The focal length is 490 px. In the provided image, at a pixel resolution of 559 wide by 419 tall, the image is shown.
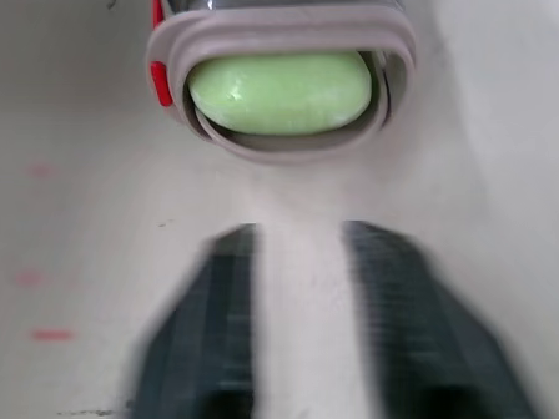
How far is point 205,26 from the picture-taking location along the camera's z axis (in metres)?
0.113

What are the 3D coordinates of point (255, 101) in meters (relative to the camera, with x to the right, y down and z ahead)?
(-0.006, -0.025, 0.113)

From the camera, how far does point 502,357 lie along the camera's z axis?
6.7 cm

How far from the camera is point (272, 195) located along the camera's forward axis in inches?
6.17

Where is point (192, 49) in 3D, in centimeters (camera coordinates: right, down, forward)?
(-2.0, -3.8, 11.3)

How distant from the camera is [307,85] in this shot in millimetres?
113

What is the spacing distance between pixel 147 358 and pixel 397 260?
0.041 metres

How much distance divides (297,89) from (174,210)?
63 mm

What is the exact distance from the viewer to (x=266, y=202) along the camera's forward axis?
0.156 metres

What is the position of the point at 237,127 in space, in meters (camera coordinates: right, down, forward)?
(-0.010, -0.020, 0.120)

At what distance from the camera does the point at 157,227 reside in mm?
152

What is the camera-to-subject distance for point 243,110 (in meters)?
0.114

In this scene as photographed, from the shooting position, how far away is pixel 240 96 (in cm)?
11.3

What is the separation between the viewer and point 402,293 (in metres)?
0.073
